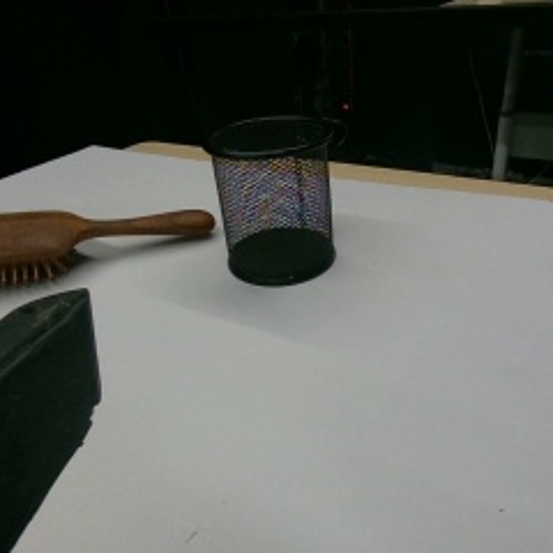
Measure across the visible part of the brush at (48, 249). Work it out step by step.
Actual size: about 5.3 cm
Edge pixels: (46, 210), (50, 277)
Size in the image = sqrt((50 - 46)^2 + (277 - 210)^2) = 67 px
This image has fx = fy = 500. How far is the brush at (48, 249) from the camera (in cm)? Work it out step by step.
Distance from the camera = focal length * actual size / size in the image = 500 * 5.3 / 67 = 39.6 cm
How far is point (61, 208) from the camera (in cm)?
52.2
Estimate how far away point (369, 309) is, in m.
0.32
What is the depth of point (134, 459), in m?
0.24
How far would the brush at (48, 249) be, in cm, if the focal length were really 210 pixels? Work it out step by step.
Distance from the camera = focal length * actual size / size in the image = 210 * 5.3 / 67 = 16.6 cm
